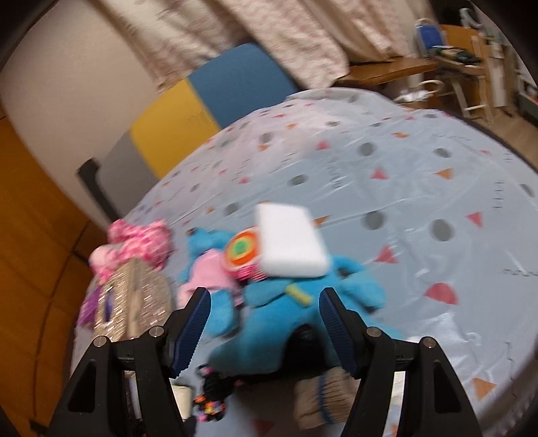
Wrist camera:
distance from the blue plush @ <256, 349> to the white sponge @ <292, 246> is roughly 10 centimetres
